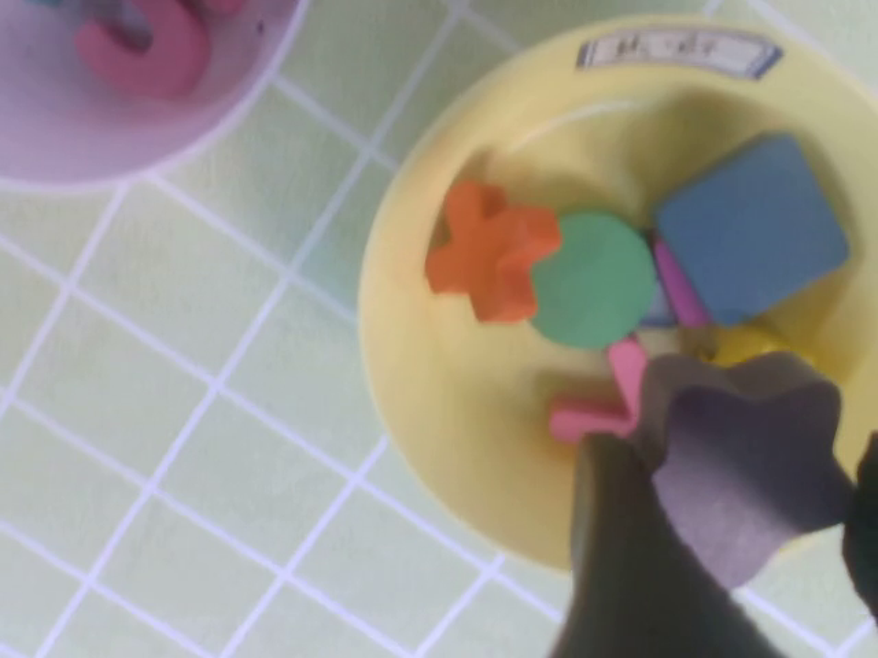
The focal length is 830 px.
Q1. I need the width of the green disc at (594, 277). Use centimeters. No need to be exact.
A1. ~3 cm

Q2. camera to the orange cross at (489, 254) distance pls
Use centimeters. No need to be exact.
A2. ~20 cm

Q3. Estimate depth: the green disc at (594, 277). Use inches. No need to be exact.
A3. ~8 in

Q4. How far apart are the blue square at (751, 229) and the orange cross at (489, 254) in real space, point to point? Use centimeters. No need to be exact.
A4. ~6 cm

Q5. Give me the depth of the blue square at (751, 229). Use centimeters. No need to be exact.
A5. ~19 cm

